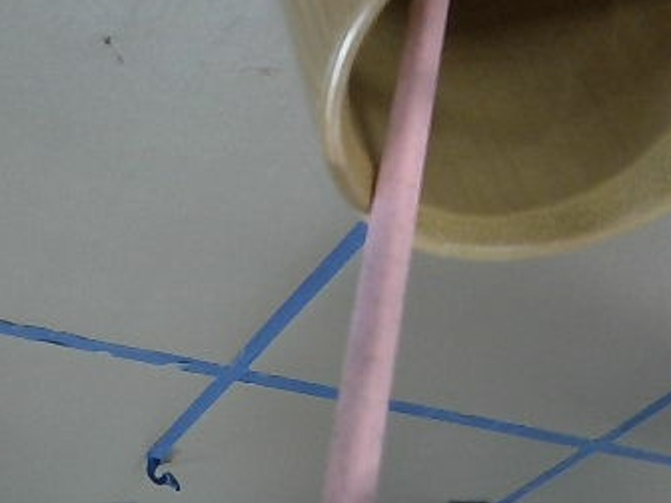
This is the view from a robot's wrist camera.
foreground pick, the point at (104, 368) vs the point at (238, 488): the point at (104, 368)
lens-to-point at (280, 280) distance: 388 mm
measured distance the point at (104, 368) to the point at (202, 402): 59 mm
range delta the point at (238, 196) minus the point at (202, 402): -109 mm
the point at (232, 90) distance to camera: 302 mm
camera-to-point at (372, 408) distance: 141 mm
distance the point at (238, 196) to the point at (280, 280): 57 mm
